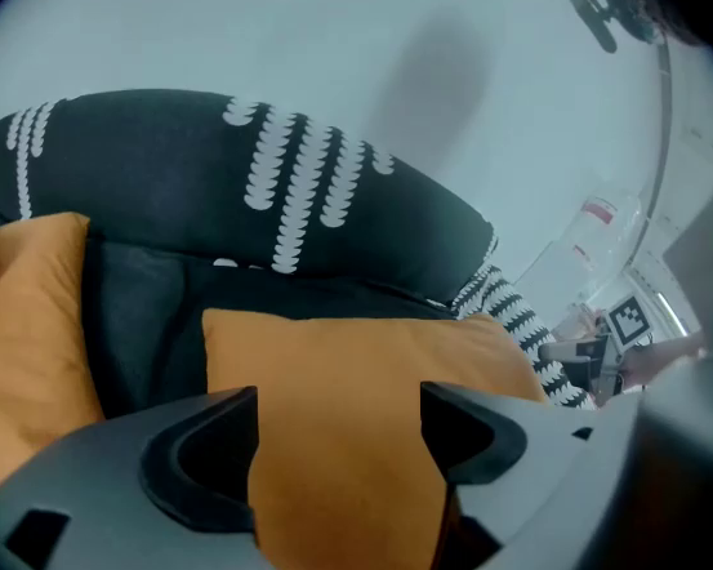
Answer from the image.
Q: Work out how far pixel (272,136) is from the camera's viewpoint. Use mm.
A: roughly 235 millimeters
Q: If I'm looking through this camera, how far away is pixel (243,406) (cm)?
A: roughly 7.5 centimeters
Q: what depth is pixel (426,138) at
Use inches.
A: roughly 14.0 inches
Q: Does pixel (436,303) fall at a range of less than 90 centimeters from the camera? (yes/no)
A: yes
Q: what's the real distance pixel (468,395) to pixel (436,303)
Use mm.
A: roughly 471 millimeters
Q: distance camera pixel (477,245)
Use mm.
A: roughly 493 millimeters
